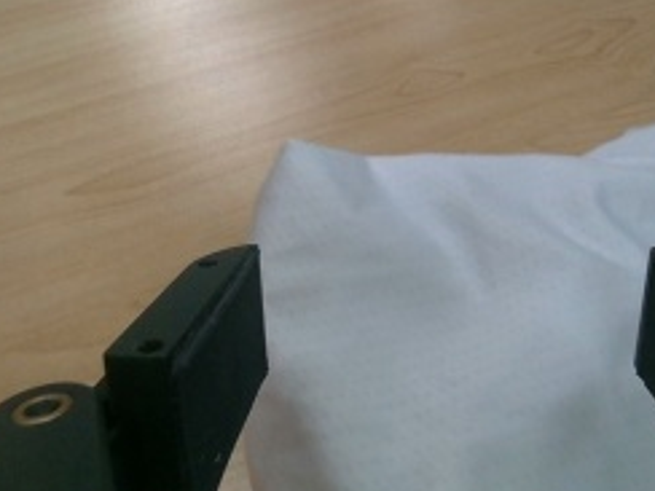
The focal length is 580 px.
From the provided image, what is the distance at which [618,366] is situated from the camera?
4.35 inches

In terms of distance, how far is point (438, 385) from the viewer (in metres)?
0.112

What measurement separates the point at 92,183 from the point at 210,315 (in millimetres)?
145

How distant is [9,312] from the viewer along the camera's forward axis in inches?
6.94

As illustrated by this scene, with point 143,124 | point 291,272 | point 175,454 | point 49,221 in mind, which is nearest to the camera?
point 175,454

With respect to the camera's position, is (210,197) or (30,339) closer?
(30,339)

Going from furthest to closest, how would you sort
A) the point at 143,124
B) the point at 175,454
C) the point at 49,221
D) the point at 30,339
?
the point at 143,124, the point at 49,221, the point at 30,339, the point at 175,454

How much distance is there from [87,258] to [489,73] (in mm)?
168

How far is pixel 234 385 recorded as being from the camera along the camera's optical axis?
0.085m

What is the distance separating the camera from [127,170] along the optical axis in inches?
8.29

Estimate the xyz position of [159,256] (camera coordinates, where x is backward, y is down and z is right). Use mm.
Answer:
(-186, 3, -50)

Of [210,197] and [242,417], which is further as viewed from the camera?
[210,197]

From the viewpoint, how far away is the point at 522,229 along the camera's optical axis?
0.133m

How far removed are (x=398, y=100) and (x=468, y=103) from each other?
2.8 cm

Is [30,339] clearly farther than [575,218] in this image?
Yes

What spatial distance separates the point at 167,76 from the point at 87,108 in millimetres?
33

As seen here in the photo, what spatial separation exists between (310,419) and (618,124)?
0.174 m

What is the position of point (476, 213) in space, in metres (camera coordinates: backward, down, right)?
(-0.138, -0.008, 0.036)

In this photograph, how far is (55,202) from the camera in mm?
203

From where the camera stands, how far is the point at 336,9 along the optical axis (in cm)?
27.4

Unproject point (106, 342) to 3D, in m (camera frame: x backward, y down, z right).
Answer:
(-0.168, 0.027, -0.060)

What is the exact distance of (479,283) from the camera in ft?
0.412

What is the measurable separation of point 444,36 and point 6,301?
19.7cm
